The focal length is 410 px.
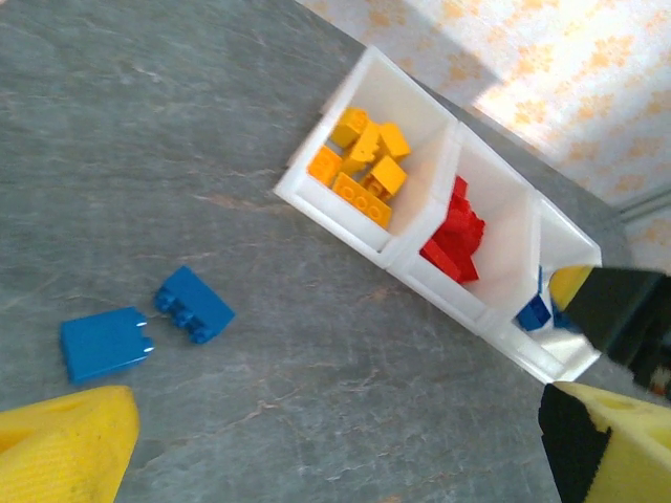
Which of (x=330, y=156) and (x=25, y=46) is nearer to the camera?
(x=25, y=46)

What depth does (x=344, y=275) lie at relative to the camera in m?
0.376

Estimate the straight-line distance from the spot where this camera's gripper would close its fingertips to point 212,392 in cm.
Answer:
21.1

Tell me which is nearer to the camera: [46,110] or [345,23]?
[46,110]

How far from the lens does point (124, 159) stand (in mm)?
308

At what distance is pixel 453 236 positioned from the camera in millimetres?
438

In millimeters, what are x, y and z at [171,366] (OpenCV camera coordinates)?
(-105, 75, 271)

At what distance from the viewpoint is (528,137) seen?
2.258ft

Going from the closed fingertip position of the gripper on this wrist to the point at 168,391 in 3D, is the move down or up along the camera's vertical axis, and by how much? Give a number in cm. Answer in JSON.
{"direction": "down", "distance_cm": 5.5}

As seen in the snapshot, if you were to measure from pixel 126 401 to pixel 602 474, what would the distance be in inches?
3.79

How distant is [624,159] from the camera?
2.342 ft

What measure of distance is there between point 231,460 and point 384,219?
24.0cm

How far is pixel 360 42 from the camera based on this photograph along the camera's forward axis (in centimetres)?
56.2

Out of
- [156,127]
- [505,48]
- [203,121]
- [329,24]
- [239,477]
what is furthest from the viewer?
[505,48]

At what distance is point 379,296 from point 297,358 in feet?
0.350

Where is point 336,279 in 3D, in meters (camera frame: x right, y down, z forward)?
(0.005, 0.024, 0.369)

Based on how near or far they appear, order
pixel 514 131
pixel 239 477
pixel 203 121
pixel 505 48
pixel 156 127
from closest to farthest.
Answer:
1. pixel 239 477
2. pixel 156 127
3. pixel 203 121
4. pixel 505 48
5. pixel 514 131

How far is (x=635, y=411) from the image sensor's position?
0.243 feet

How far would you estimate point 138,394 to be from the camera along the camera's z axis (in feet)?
0.838

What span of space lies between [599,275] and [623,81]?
481 mm

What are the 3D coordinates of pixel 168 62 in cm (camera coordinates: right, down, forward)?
(-14.4, -16.9, 36.3)

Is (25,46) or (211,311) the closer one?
(211,311)

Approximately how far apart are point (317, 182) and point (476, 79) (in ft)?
1.310

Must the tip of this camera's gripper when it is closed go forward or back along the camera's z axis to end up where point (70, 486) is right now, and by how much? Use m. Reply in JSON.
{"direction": "back", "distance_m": 0.020}

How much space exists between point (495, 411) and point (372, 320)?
0.541 feet

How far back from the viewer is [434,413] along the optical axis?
1.216ft

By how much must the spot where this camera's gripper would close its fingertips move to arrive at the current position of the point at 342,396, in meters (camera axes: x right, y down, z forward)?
(0.008, 0.080, 0.235)
